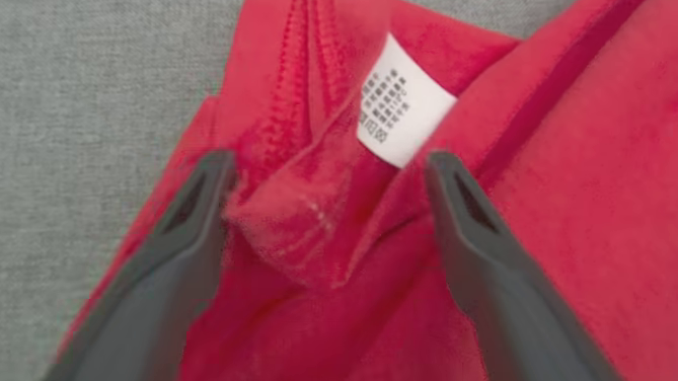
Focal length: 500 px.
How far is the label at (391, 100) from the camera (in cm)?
12.4
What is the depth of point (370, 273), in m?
0.116
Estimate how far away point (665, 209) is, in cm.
11.9
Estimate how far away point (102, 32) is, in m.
0.141
